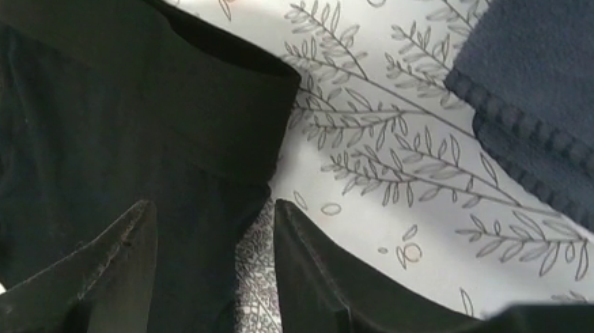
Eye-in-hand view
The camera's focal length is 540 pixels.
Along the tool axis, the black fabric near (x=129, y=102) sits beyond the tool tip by seven centimetres.
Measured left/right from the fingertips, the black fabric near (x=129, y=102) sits three centimetres left.
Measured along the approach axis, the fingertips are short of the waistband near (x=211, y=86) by five centimetres.
